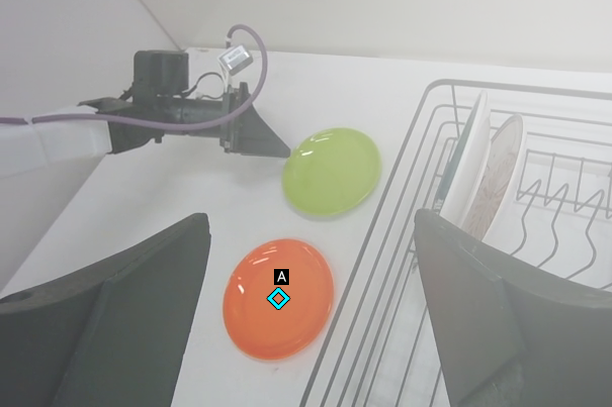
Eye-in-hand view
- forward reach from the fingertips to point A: 0.118 m
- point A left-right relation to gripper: Left
